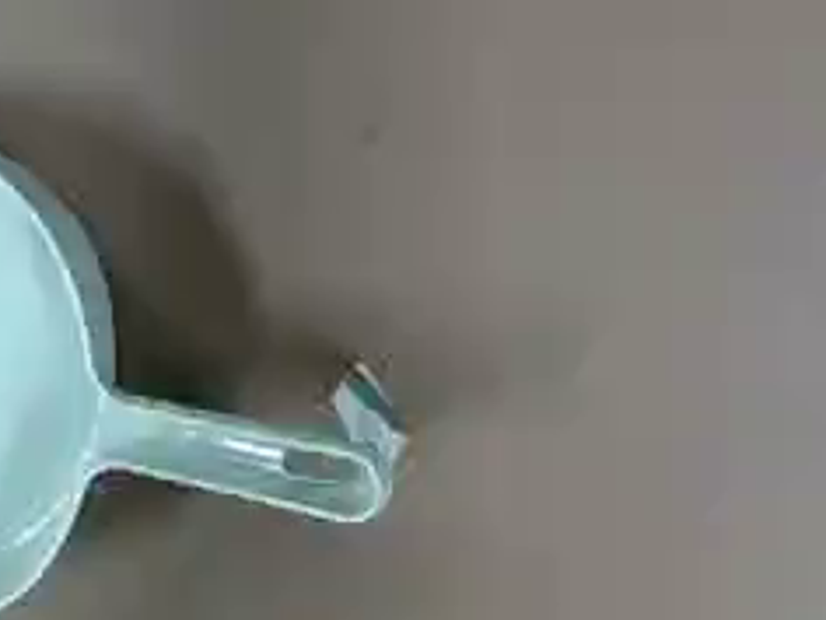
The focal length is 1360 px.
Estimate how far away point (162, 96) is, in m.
0.583
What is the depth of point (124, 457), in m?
0.568
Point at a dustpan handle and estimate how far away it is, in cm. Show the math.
Location: (299, 471)
Endpoints: (96, 446), (400, 446)
Apparent size = 400 - 96 = 304 px
Real size ≈ 12.8 cm
Depth = focal length × real size / apparent size = 1360 × 12.8 / 304 = 57.3 cm
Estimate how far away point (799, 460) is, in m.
0.608
